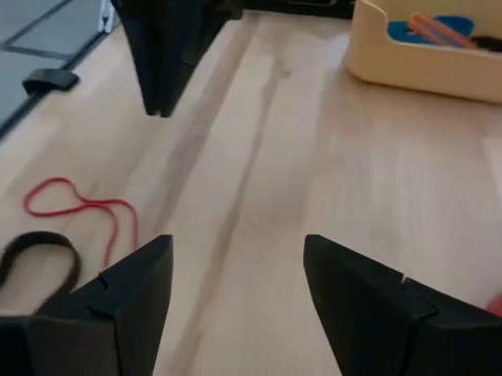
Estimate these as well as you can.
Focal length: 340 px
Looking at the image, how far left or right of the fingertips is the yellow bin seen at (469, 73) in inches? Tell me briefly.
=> 9.0 inches to the right, roughly.
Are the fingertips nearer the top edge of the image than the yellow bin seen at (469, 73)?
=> No.
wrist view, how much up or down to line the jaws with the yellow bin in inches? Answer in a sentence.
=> Offset is 1.8 inches up.
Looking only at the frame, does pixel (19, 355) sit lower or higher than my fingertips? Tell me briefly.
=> In the frame, pixel (19, 355) appears lower than the fingertips.
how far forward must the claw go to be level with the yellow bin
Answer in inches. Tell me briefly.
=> Something like 8.9 inches.
